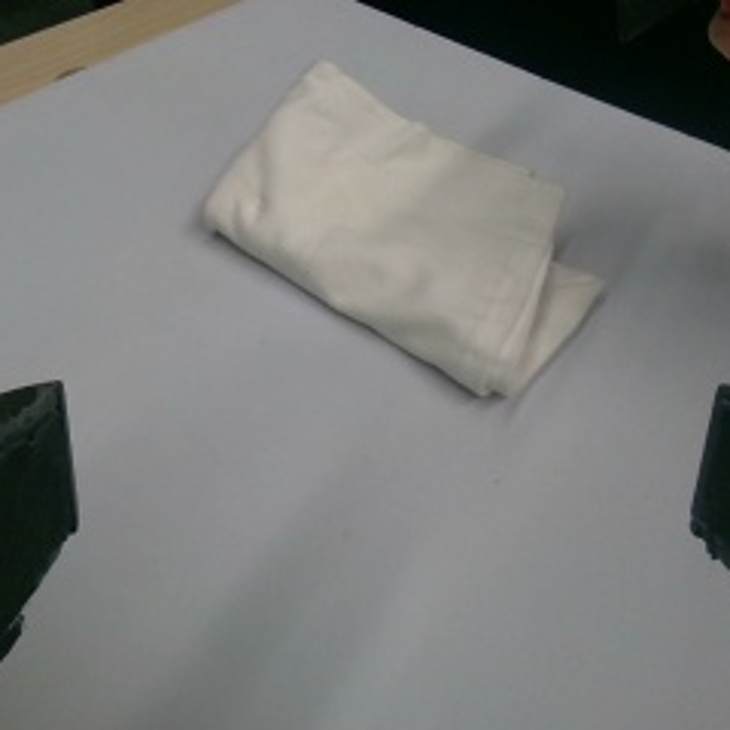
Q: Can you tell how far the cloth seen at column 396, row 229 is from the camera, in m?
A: 0.347 m
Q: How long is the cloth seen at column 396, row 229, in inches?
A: 7.9 in
